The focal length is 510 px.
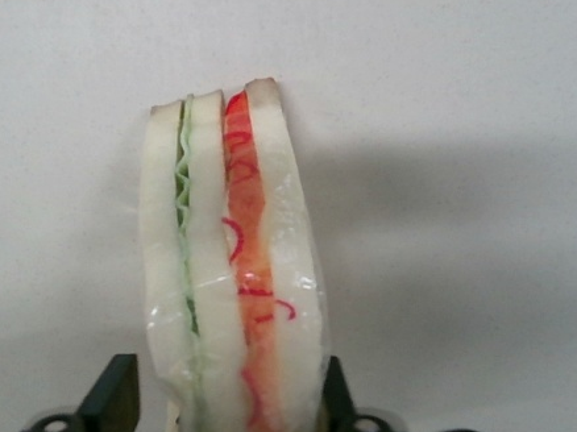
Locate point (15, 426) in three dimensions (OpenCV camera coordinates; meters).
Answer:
(-0.118, 0.091, 0.215)

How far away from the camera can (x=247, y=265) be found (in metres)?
0.134

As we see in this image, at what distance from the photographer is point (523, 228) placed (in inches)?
8.06

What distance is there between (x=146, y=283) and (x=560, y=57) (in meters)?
0.166

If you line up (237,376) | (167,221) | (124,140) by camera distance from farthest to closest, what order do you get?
(124,140), (167,221), (237,376)

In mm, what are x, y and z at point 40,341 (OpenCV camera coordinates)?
(-103, 52, 206)

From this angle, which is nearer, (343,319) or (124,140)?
(124,140)

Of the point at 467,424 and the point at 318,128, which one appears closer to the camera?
the point at 318,128

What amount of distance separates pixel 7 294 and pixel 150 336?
0.104m

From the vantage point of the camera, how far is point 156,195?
153 mm

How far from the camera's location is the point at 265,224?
0.458 feet

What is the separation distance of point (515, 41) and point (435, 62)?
0.098 ft

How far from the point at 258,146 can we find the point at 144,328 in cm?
9.8

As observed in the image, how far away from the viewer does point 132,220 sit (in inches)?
7.74

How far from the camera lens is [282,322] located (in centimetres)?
12.8

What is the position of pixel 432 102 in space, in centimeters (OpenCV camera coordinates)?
(5.3, -4.2, 19.2)

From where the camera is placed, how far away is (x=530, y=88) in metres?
0.192

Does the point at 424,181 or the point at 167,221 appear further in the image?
the point at 424,181

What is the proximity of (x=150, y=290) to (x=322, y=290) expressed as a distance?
0.284 feet

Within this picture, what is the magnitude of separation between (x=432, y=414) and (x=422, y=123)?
12.4 cm

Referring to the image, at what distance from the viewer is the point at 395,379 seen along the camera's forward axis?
0.217 m

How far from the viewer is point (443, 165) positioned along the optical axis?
197 mm

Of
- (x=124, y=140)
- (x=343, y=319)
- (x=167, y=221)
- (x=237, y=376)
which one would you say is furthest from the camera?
(x=343, y=319)
